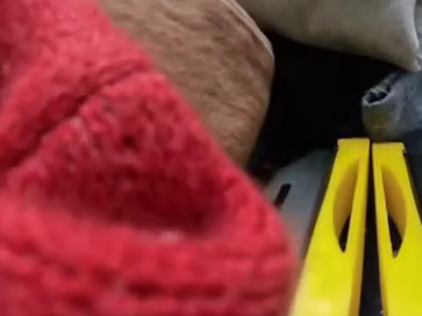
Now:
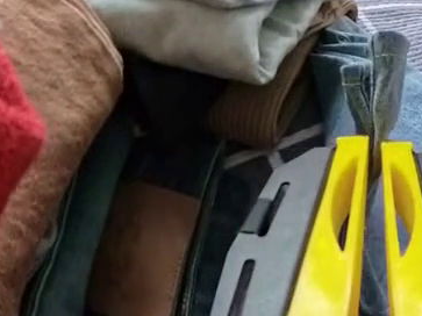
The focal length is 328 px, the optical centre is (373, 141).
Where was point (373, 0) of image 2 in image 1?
out of view
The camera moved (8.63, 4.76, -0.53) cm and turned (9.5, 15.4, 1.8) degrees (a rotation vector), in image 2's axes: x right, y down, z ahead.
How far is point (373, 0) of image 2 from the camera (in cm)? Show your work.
Same point in image 1: out of view, so can't triangulate
Depth by eye ≈ 92.6 cm
